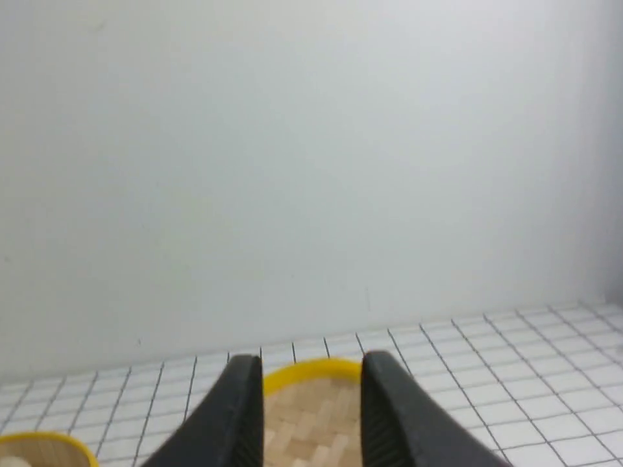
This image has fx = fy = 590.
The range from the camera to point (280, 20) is 74.2 cm.
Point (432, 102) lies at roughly 79.1 cm from the camera.
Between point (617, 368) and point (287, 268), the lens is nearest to point (617, 368).
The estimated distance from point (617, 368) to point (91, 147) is 70.5 cm.
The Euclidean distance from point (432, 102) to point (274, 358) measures 41.1 cm.
